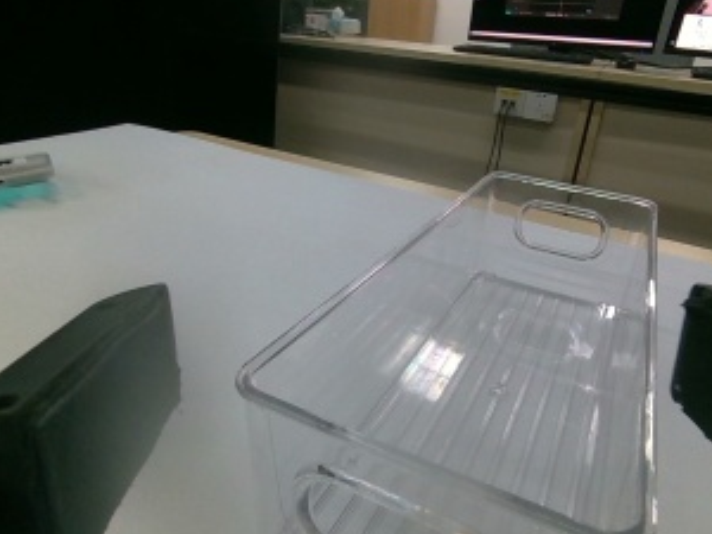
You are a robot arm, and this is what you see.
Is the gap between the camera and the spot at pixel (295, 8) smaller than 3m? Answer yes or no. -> yes
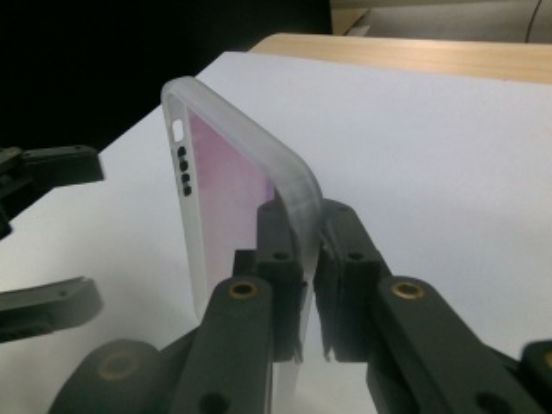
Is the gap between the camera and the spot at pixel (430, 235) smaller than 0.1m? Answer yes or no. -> no
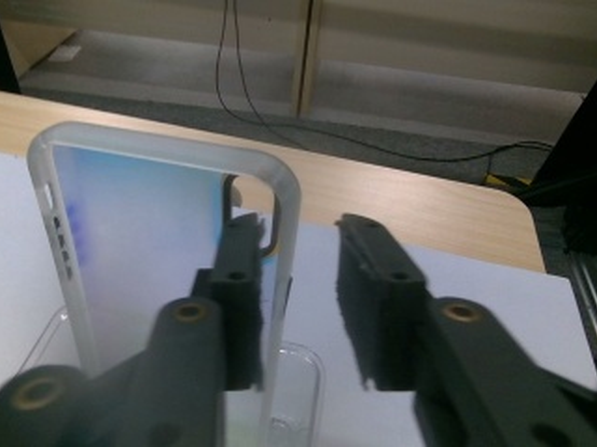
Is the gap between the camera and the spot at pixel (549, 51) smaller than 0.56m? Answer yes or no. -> no
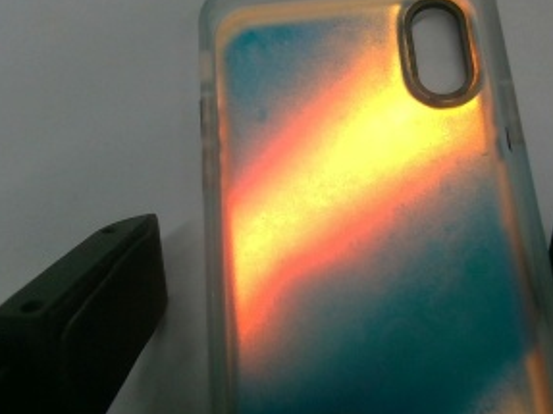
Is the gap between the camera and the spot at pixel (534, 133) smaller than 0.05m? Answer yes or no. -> no
